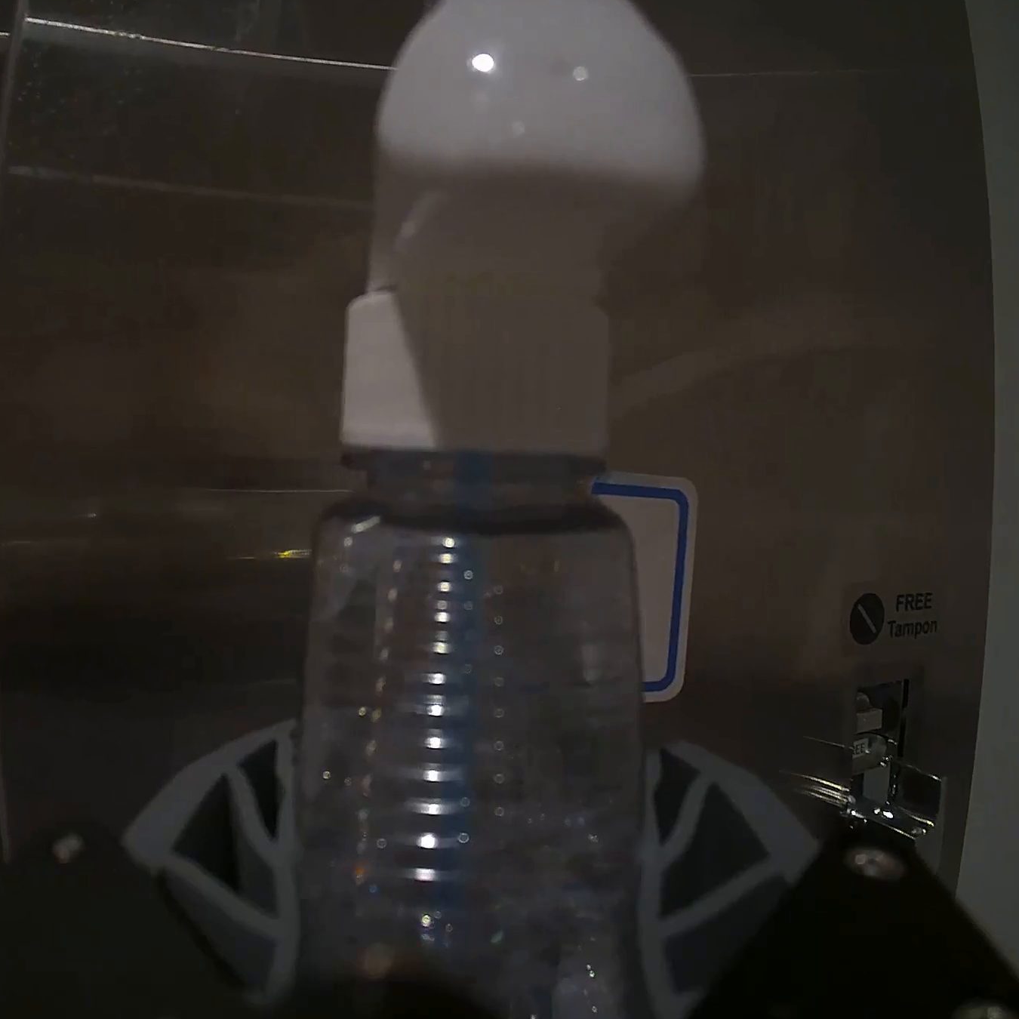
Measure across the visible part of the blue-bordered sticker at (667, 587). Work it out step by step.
Physical size ≈ 5.1 cm
Edge pixels: (640, 475), (685, 657)
Size in pixels = √((685 - 640)² + (657 - 475)²) = 187 px
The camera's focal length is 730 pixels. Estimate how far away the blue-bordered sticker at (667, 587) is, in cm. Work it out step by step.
Depth = focal length · physical size / size in pixels = 730 · 5.1 / 187 = 19.9 cm
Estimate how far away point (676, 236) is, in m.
0.19
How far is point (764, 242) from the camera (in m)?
0.20
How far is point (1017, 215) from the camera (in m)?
0.34
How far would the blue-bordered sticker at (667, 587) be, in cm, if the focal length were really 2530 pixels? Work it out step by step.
Depth = focal length · physical size / size in pixels = 2530 · 5.1 / 187 = 69.0 cm
